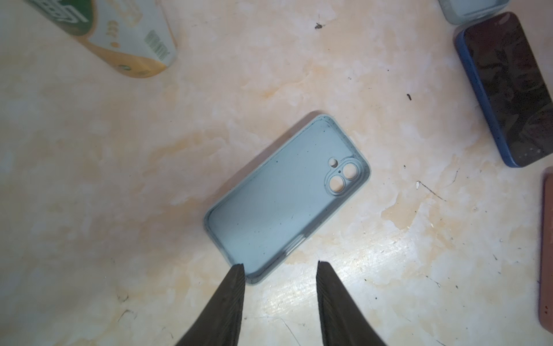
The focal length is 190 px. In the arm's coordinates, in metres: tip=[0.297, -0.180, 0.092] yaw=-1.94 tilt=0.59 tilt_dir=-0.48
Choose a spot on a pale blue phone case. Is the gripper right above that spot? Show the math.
Pale blue phone case: pixel (284, 206)
Spot straight below the gripper: (272, 236)
Error right in the picture ≈ 0.012 m
Error up in the picture ≈ 0.024 m
Picture right, in the arm's axes = (cos(yaw), sin(yaw)) = (cos(-1.94), sin(-1.94)) = (-0.361, -0.933)
Picture up, in the arm's axes = (-sin(yaw), cos(yaw)) = (0.933, -0.361)
Move = error right × picture right + error up × picture up = 0.012 × (-0.361, -0.933) + 0.024 × (0.933, -0.361) = (0.018, -0.020) m
New position = tip + move = (0.297, -0.180) + (0.018, -0.020) = (0.315, -0.200) m
Length of the move = √(0.018² + (-0.020)²) = 0.027 m
Lined up (within 0.02 m)? 0.027 ≥ 0.02, so no
